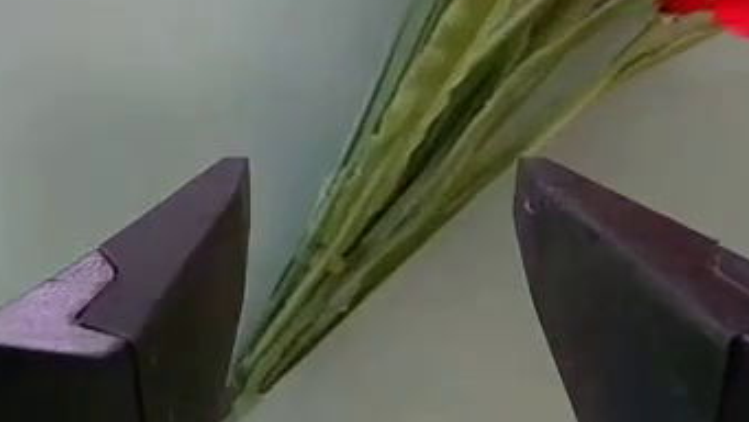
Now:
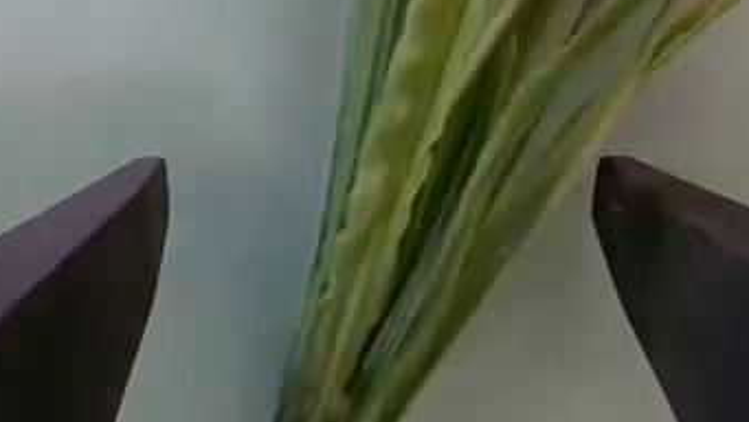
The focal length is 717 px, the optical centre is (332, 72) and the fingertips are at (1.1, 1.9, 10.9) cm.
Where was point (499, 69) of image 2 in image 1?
[512, 50]
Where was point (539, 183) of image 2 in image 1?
[514, 142]
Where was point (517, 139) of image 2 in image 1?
[508, 102]
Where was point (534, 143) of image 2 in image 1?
[523, 110]
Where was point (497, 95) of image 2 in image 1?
[503, 67]
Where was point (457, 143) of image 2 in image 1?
[466, 97]
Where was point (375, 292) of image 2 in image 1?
[386, 186]
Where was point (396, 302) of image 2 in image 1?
[399, 198]
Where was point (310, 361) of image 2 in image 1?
[325, 226]
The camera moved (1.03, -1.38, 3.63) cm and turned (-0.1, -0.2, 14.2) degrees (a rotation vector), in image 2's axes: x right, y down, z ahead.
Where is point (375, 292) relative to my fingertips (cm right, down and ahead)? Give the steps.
In image 1: (386, 186)
Lens distortion: small
Without the rotation = (386, 186) rotated by (0.1, 0.2, -14.2) degrees = (415, 168)
Parallax in y = 168 - 292 = -124 px
Pixels from centre = 168 - 72 = 96 px
Depth = (focal length * move down - pixels from centre * move ahead) / parallax = (717 * (-1.38) - 96 * 3.63) / (-124) = (-989.46 - 348.48) / (-124) = -1337.94 / (-124) = 10.8 cm
Right of the camera = (x - centre x) * depth / focal length = (375 - 332) * 10.8 / 717 = 0.6 cm
Down from the camera = (y - centre y) * depth / focal length = (292 - 72) * 10.8 / 717 = 3.3 cm
From the fingertips = (right, down, depth) - fingertips = (0.6, 3.3, 10.8) - (1.1, 1.9, 10.9) = (-0.5, 1.4, -0.1) cm
Between the fingers? maybe
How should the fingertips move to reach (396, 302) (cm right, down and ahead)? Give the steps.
In image 1: (399, 198)
Lens distortion: small
Without the rotation = (399, 198) rotated by (0.1, 0.2, -14.2) degrees = (430, 176)
Parallax in y = 176 - 302 = -126 px
Pixels from centre = 176 - 72 = 104 px
Depth = (focal length * move down - pixels from centre * move ahead) / parallax = (717 * (-1.38) - 104 * 3.63) / (-126) = (-989.46 - 377.52) / (-126) = -1366.98 / (-126) = 10.8 cm
Right of the camera = (x - centre x) * depth / focal length = (396 - 332) * 10.8 / 717 = 1.0 cm
Down from the camera = (y - centre y) * depth / focal length = (302 - 72) * 10.8 / 717 = 3.5 cm
From the fingertips = (right, down, depth) - fingertips = (1.0, 3.5, 10.8) - (1.1, 1.9, 10.9) = (-0.1, 1.6, -0.1) cm
Between the fingers? maybe
